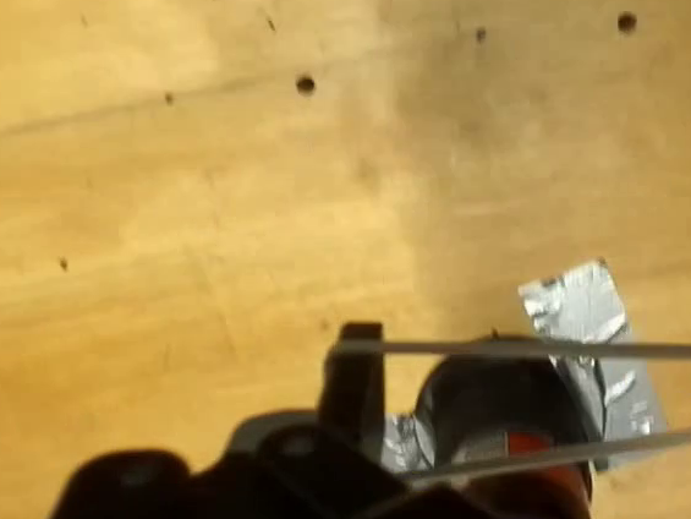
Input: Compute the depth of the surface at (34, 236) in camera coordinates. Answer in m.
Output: It's about 0.505 metres away.
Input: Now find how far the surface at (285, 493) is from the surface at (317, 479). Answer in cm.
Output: approx 0.4 centimetres
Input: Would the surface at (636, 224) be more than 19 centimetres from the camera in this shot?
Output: yes
